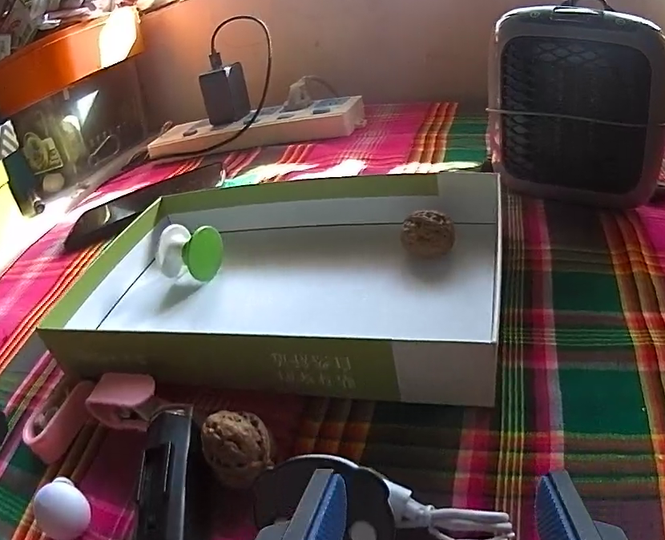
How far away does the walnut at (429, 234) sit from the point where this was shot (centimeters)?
26.0 cm.

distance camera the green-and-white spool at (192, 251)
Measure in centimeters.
28.5 cm.

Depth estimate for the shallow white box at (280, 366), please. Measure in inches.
7.7 in.

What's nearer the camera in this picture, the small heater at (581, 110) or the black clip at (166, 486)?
The black clip.

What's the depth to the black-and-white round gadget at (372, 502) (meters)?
0.135 m.

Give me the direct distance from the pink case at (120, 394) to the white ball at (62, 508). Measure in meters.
0.057 m.

